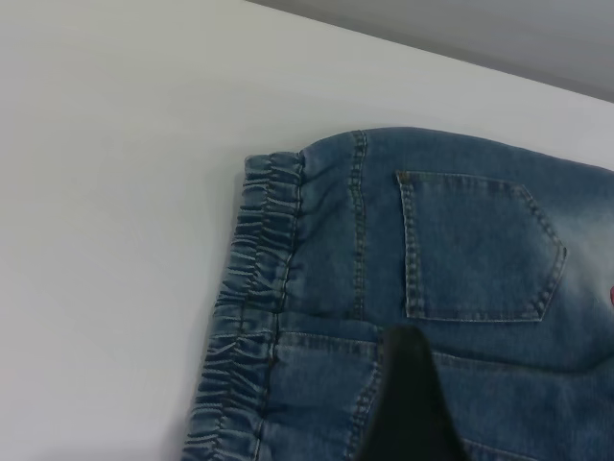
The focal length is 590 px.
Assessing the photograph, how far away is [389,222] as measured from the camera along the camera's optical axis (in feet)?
1.444

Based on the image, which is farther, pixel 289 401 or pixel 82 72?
pixel 82 72

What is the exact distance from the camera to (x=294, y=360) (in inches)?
14.25

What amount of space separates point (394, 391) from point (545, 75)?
1.961 feet

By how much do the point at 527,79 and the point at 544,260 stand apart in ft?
0.792

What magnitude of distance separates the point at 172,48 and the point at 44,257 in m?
0.195

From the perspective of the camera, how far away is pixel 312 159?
420mm

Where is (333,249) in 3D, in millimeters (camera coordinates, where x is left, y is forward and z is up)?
(-15, 411, -8)

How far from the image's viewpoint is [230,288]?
0.382 meters

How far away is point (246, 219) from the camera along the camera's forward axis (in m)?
0.397

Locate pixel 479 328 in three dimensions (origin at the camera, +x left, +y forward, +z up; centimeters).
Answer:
(-12.1, 43.0, -6.6)

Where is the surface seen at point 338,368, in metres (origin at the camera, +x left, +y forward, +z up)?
(-0.016, 0.364, -0.081)

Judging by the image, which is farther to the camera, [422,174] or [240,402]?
[422,174]

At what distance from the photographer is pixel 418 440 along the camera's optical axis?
0.275 ft

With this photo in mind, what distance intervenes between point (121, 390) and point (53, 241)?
0.105 metres

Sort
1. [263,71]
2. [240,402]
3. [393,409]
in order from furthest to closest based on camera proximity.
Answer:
[263,71] > [240,402] > [393,409]

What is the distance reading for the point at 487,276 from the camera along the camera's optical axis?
45.0cm

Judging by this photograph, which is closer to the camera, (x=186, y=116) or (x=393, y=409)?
(x=393, y=409)

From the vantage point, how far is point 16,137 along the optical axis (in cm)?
39.7

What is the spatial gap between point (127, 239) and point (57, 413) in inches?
4.48

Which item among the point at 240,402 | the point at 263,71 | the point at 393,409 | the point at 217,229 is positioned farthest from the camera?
the point at 263,71

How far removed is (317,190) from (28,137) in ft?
0.650

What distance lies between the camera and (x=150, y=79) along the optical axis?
44.6 centimetres
